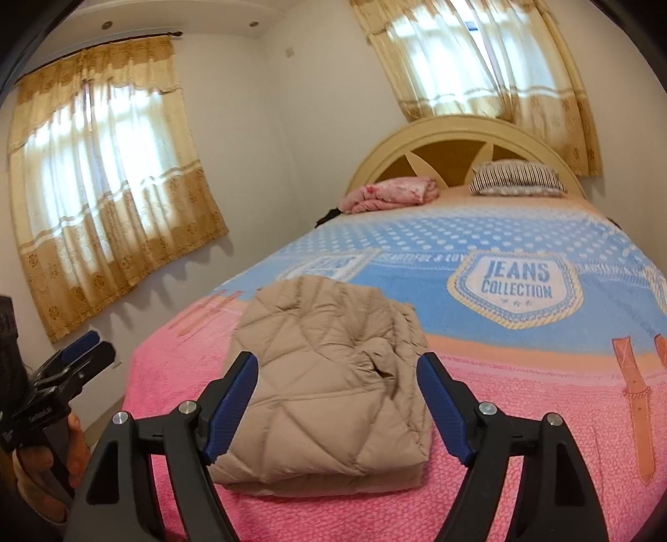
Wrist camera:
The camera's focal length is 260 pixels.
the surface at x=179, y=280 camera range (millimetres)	1516
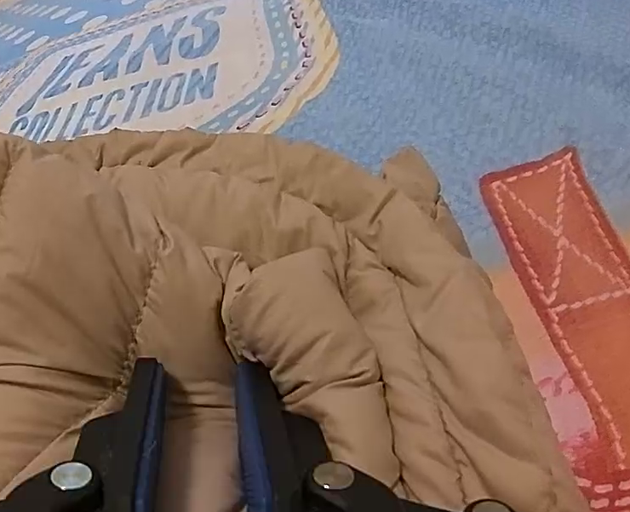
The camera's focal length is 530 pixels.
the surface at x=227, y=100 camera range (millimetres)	299
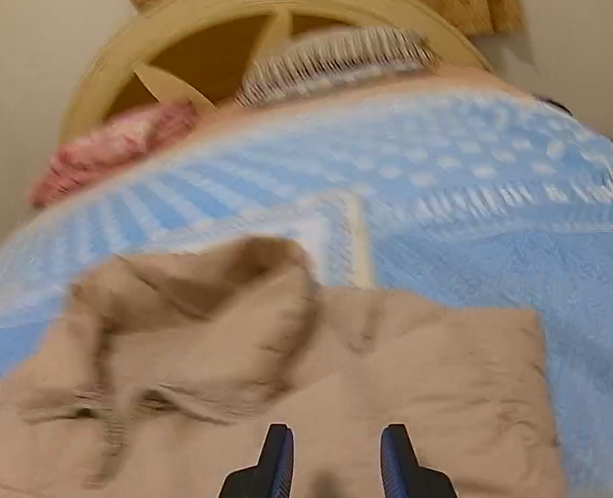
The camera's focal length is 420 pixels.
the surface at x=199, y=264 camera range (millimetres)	305
